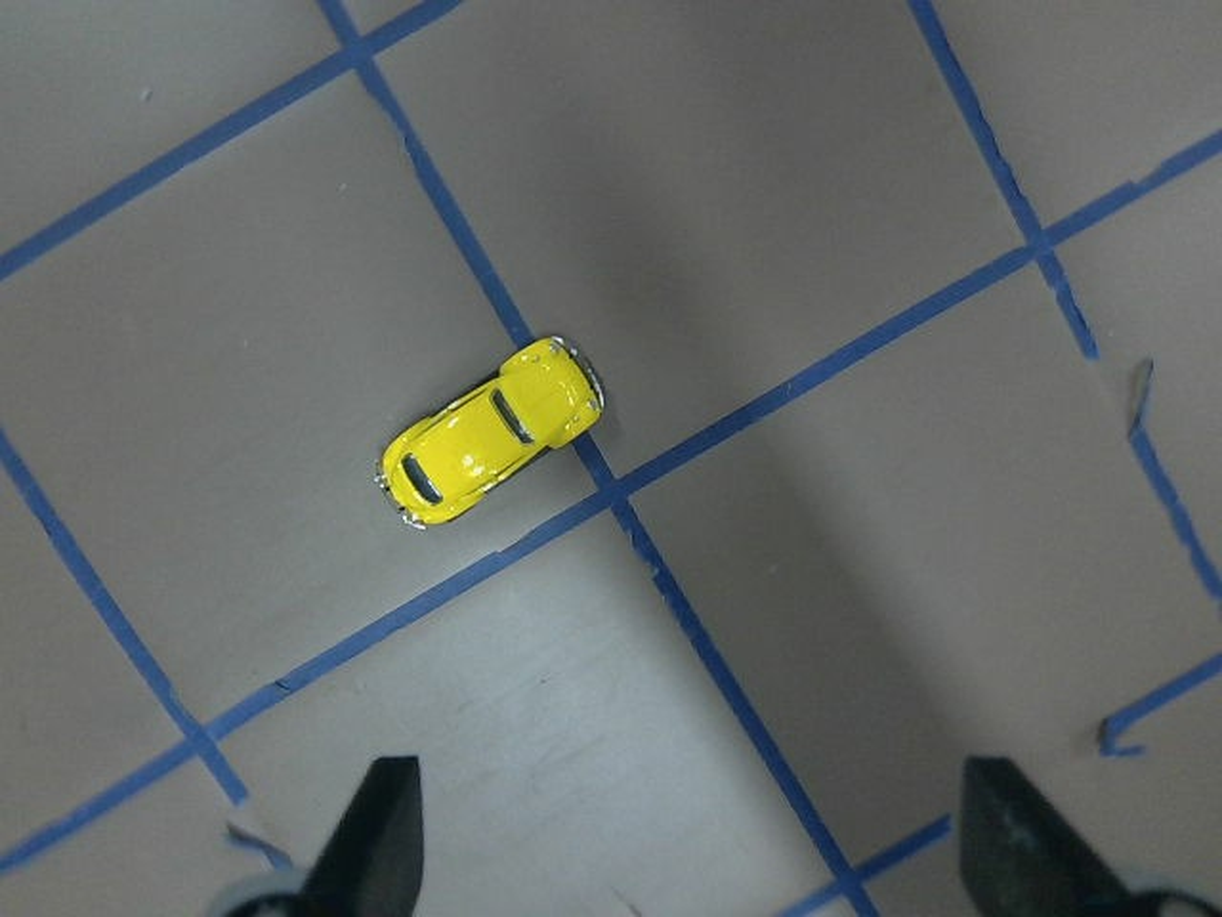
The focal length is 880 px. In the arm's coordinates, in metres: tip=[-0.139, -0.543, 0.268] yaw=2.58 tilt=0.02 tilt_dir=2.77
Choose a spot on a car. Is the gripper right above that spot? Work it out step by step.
Car: at (541, 400)
Going straight down, the gripper lands at: (630, 523)
Offset right in the picture ≈ -0.041 m
Offset up in the picture ≈ 0.061 m
Picture right, in the arm's axes = (cos(yaw), sin(yaw)) = (cos(2.58), sin(2.58)) = (-0.846, 0.533)
Picture up, in the arm's axes = (-sin(yaw), cos(yaw)) = (-0.533, -0.846)
Move = offset right × picture right + offset up × picture up = -0.041 × (-0.846, 0.533) + 0.061 × (-0.533, -0.846) = (0.002, -0.073) m
New position = tip + move = (-0.139, -0.543) + (0.002, -0.073) = (-0.137, -0.616) m
Distance to move = √(0.002² + (-0.073)²) = 0.073 m
Lined up (within 0.02 m)? 0.073 ≥ 0.02, so no
